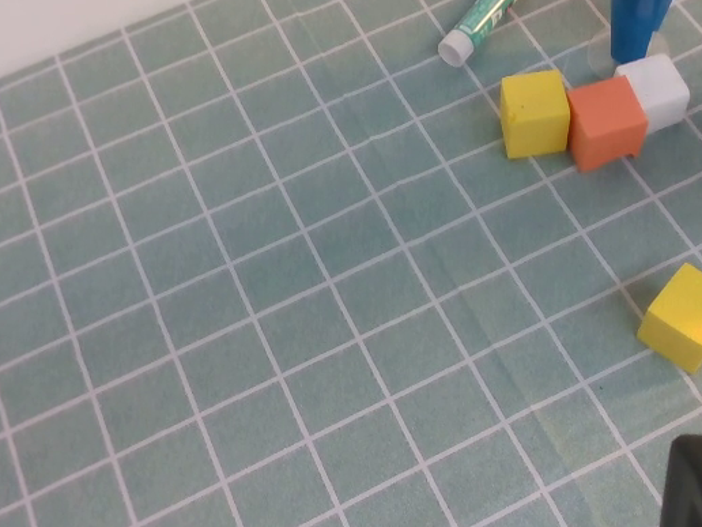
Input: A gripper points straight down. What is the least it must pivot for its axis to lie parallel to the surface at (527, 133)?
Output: 1 deg.
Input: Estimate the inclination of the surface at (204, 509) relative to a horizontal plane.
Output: 0 deg.
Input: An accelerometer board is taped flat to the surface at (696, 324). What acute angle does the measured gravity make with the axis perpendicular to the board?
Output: 1 deg.
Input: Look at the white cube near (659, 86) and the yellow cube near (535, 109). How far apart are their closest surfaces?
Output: 0.034 meters.
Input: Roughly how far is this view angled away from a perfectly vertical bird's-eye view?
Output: 30 deg.
